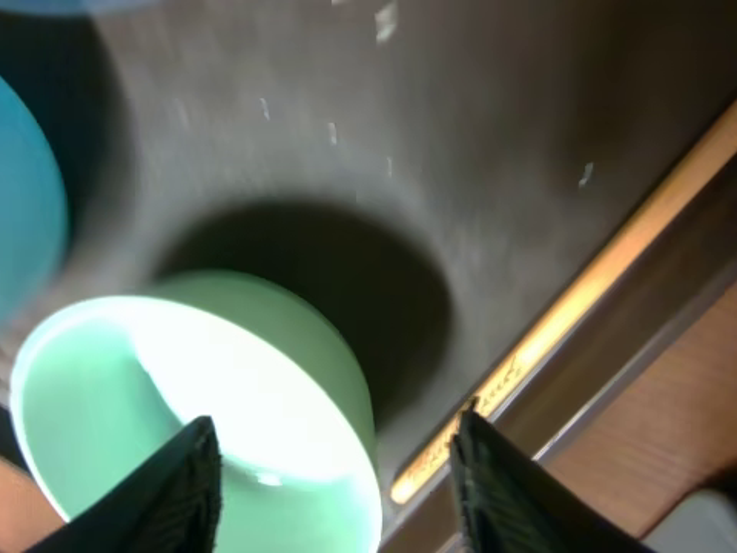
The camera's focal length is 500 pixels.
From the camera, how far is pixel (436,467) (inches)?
7
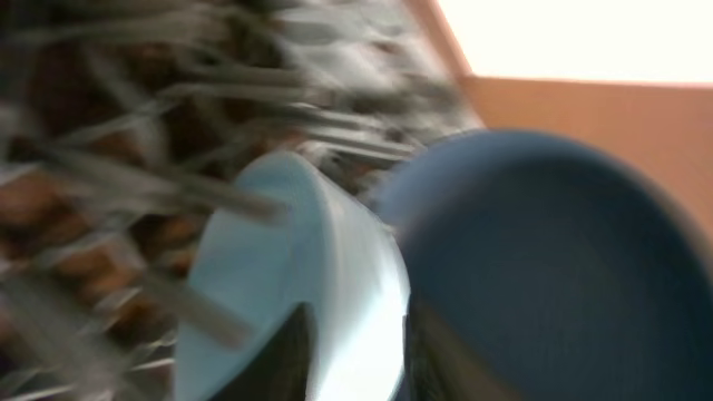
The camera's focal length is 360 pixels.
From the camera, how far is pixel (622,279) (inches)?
7
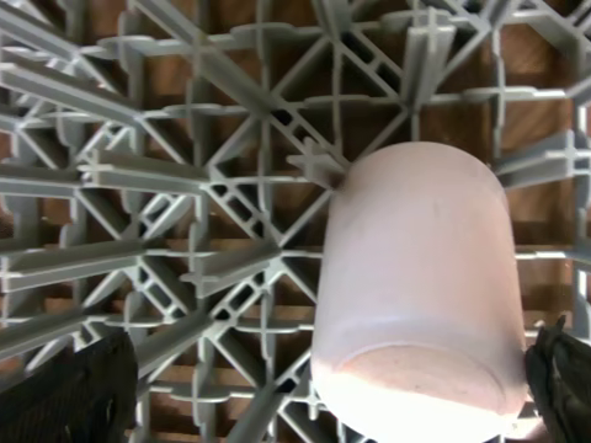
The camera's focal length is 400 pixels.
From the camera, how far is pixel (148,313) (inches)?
9
